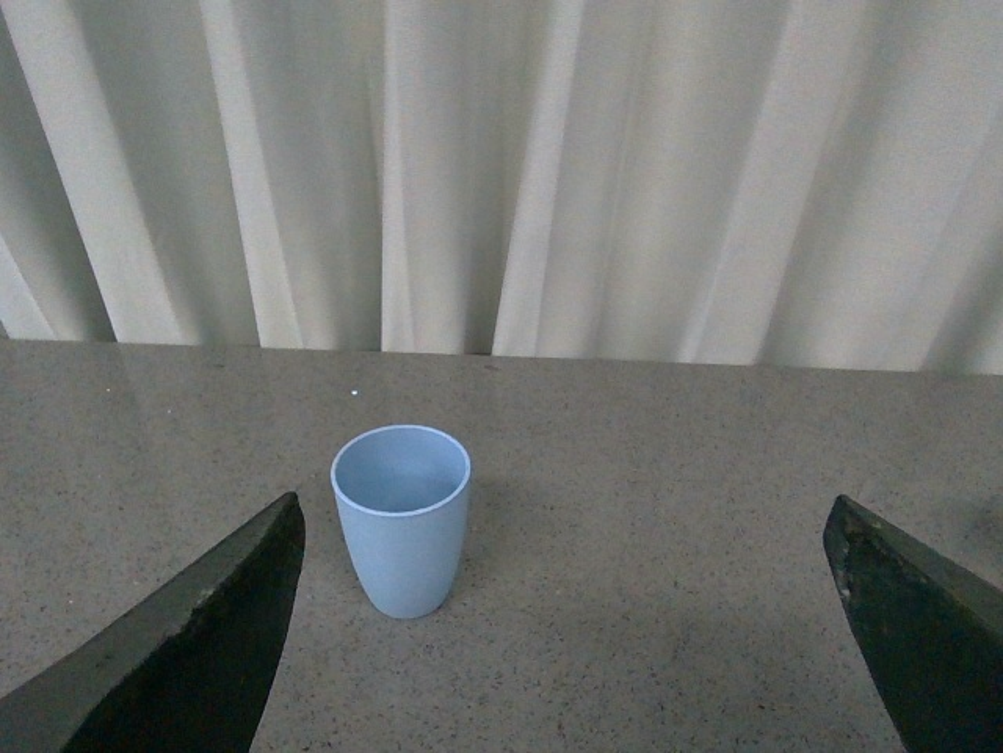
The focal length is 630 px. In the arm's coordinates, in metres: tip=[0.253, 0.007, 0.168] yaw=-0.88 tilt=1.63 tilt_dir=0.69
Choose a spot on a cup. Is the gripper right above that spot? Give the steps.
Cup: pixel (403, 526)
Spot straight below the gripper: below the picture
Gap right in the picture ≈ -0.055 m
Gap up in the picture ≈ 0.177 m
Picture right, in the arm's axes = (cos(yaw), sin(yaw)) = (cos(-0.88), sin(-0.88)) = (0.637, -0.771)
Picture up, in the arm's axes = (-sin(yaw), cos(yaw)) = (0.771, 0.637)
Move = gap right × picture right + gap up × picture up = -0.055 × (0.637, -0.771) + 0.177 × (0.771, 0.637) = (0.101, 0.155) m
Target = tip + move = (0.253, 0.007) + (0.101, 0.155) = (0.354, 0.162) m
Distance to move = √(0.101² + 0.155²) = 0.185 m
Lined up (within 0.02 m)? 0.185 ≥ 0.02, so no
